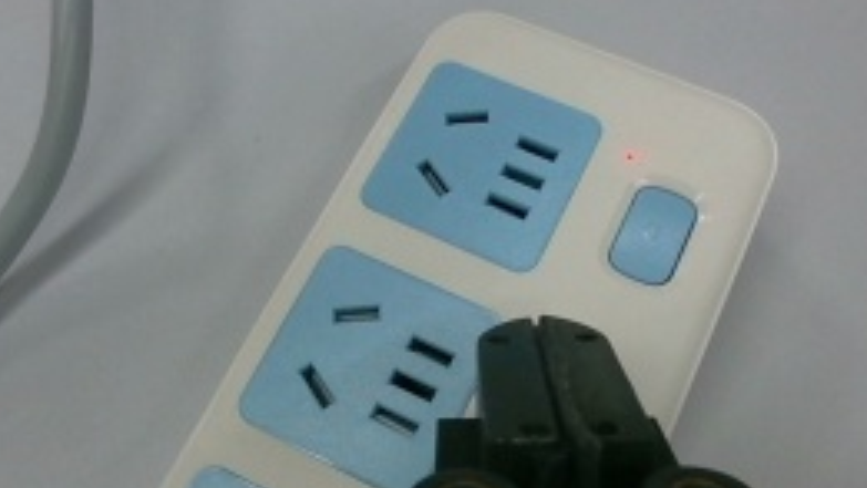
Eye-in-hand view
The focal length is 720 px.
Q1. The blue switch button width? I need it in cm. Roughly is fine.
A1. 1 centimetre

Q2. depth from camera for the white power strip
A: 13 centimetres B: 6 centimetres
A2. A

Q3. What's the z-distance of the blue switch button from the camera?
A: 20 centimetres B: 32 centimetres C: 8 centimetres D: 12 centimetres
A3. D

